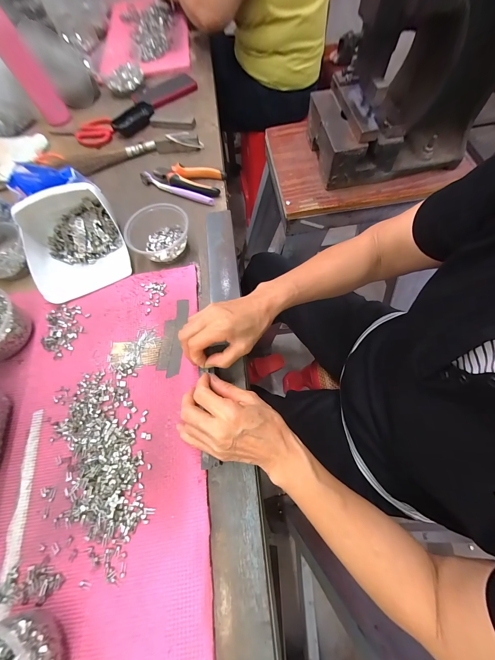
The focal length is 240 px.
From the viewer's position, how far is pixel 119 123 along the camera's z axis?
0.589 meters

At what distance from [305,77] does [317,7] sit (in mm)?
149

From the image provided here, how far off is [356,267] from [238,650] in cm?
45.2

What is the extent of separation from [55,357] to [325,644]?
43.49 inches

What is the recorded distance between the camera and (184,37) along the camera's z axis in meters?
0.756

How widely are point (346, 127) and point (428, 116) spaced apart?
0.491ft

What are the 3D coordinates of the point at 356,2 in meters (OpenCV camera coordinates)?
(0.663, -1.997, 1.469)

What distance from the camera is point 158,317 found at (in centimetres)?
38.0

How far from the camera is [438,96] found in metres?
0.425

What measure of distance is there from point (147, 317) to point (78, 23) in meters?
1.147

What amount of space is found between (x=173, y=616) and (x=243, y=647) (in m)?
0.076

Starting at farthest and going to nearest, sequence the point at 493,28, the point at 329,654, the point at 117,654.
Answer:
the point at 329,654
the point at 493,28
the point at 117,654

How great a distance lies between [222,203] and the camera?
47.6cm

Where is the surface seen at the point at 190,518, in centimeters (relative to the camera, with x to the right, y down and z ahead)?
(-6.6, 21.8, 27.8)

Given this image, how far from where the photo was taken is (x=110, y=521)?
0.280 metres

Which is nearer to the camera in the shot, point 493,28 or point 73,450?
point 73,450

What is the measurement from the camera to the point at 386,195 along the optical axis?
0.499 m

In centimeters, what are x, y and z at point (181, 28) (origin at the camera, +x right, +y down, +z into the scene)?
(-21.0, -95.2, 76.0)

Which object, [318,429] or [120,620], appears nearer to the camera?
[120,620]

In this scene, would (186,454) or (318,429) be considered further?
(318,429)

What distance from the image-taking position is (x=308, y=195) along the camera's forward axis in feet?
1.692

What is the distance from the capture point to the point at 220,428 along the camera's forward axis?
0.248 m

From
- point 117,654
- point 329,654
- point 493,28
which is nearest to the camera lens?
point 117,654
